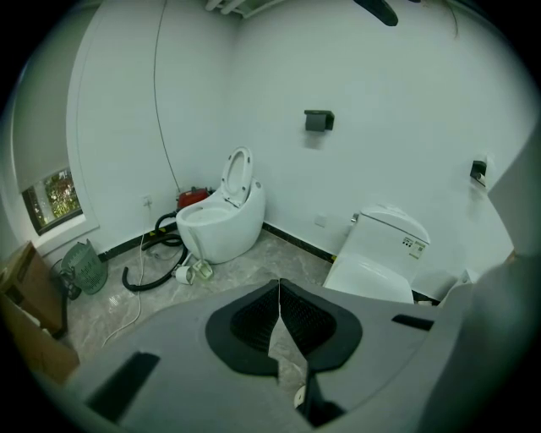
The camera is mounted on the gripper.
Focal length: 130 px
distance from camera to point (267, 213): 1295 millimeters
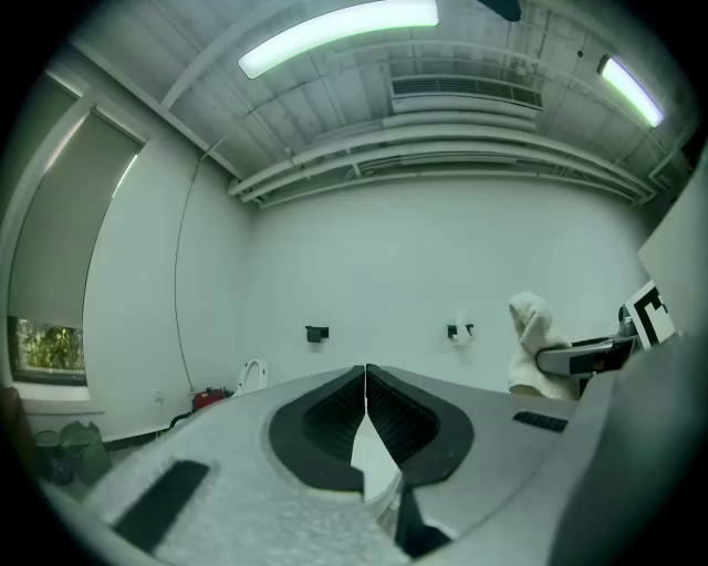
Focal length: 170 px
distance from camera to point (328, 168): 1350 millimeters
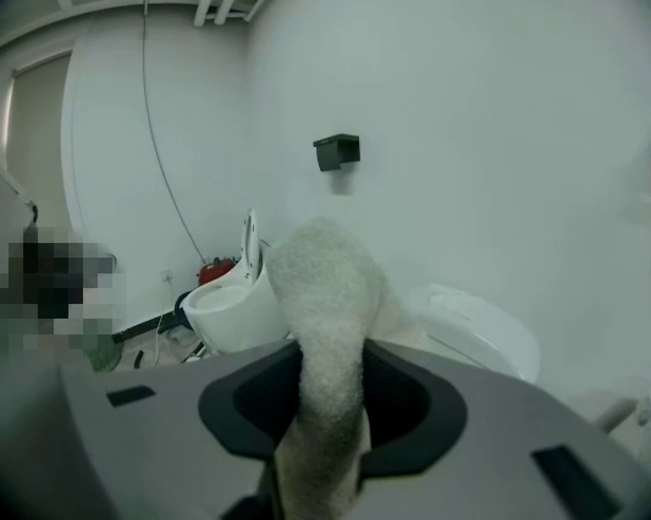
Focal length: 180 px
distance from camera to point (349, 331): 97 millimeters
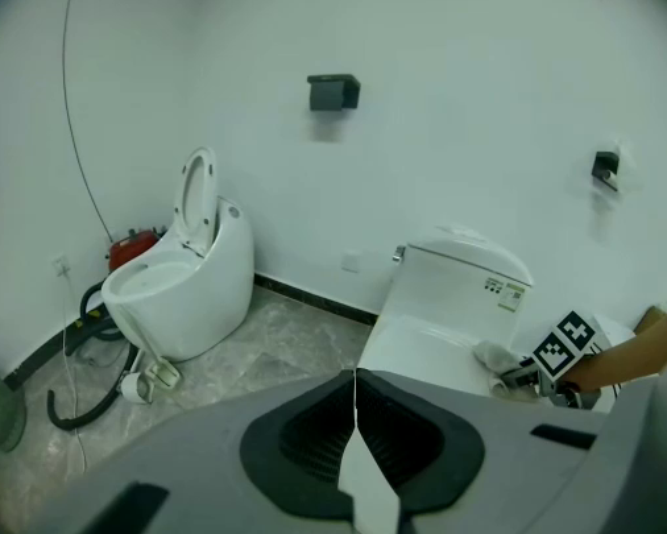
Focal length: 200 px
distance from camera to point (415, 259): 506 millimeters
